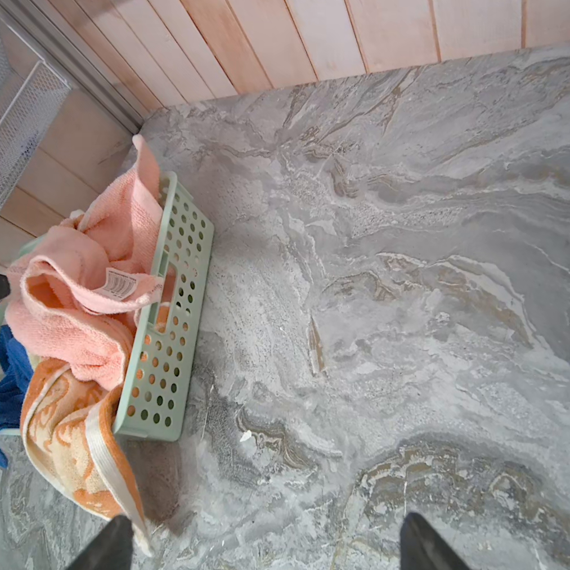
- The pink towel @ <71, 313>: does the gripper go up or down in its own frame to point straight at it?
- Shift down.
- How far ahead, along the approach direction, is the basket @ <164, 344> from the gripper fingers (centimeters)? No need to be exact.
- Approximately 25 centimetres.
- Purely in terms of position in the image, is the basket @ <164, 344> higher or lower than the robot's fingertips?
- In the image, the basket @ <164, 344> appears higher than the robot's fingertips.
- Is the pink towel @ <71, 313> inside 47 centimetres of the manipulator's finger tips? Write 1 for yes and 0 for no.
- 1
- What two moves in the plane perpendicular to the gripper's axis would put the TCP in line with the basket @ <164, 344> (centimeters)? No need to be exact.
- You'd move 9 centimetres left and 9 centimetres down.
